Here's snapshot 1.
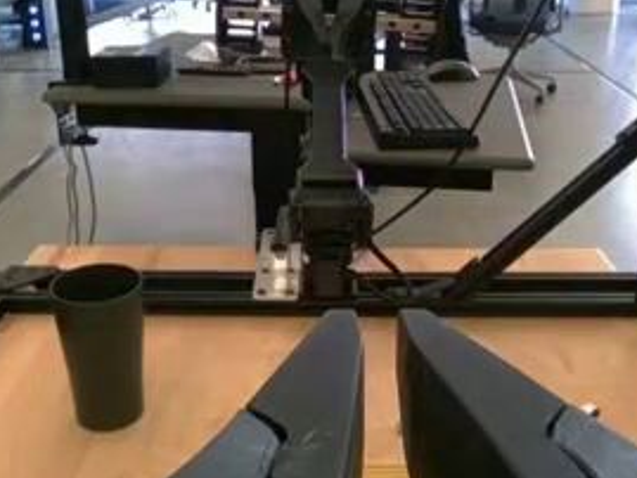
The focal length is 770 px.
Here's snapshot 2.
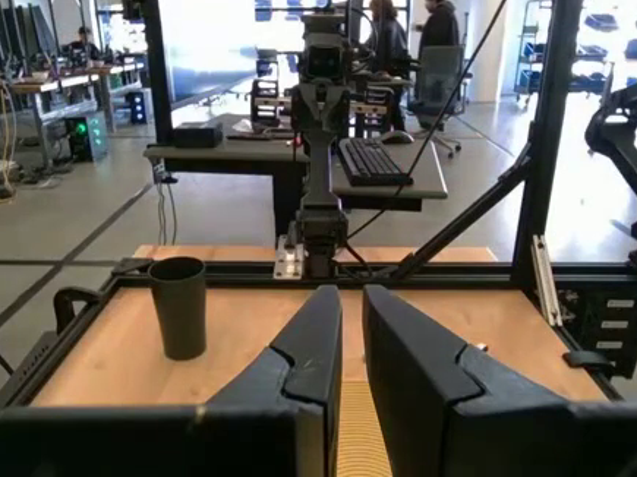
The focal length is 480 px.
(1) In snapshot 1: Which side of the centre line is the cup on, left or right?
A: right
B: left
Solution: B
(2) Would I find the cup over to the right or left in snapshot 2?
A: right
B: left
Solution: B
